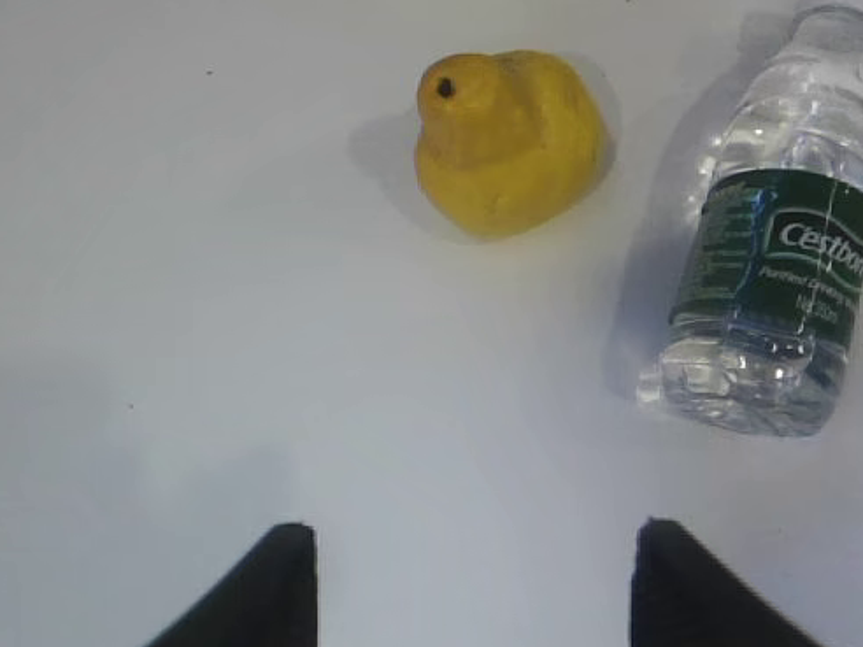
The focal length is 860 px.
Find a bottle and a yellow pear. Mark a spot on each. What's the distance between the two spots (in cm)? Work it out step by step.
Bottle: pixel (755, 358), depth ~ 28.9 cm
Yellow pear: pixel (513, 144), depth ~ 31.2 cm
Offset in the image plane ~ 11.1 cm
Depth offset = 31.2 - 28.9 = 2.3 cm
Total distance = sqrt(offset in the image plane**2 + depth offset**2) = sqrt(11.1**2 + 2.3**2) = 11.3 cm
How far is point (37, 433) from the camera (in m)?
0.382
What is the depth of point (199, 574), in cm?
35.5
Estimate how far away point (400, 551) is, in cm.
34.4
